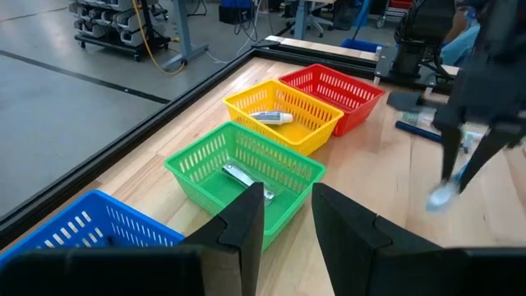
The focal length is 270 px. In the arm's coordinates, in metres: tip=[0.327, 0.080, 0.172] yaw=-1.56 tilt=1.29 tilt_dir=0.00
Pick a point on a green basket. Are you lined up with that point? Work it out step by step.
Green basket: at (247, 168)
Spot straight below the gripper: below the image
Error right in the image ≈ -0.029 m
Error up in the image ≈ 0.207 m
Image right, in the arm's axes = (cos(yaw), sin(yaw)) = (cos(-1.56), sin(-1.56)) = (0.011, -1.000)
Image up, in the arm's axes = (-sin(yaw), cos(yaw)) = (1.000, 0.011)
Move = error right × image right + error up × image up = -0.029 × (0.011, -1.000) + 0.207 × (1.000, 0.011) = (0.207, 0.031) m
Goal = tip + move = (0.327, 0.080) + (0.207, 0.031) = (0.534, 0.111) m
Distance to move = √(0.207² + 0.031²) = 0.209 m
Lined up (within 0.02 m)? 0.209 ≥ 0.02, so no
